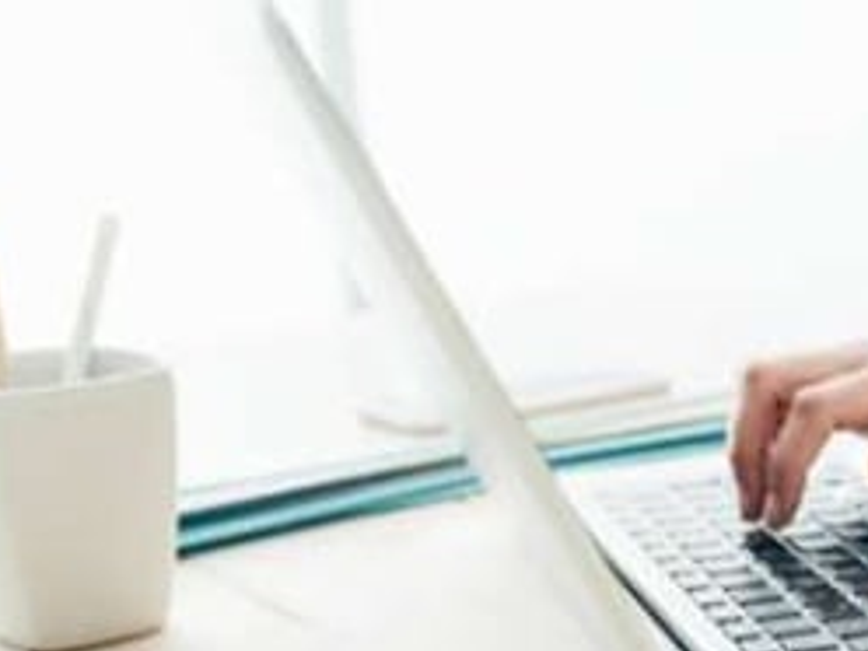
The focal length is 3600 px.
- Where along the depth axis is the white ceramic mug @ (54, 495), counting from the camera in cm?
- Roughly 119.2 cm.
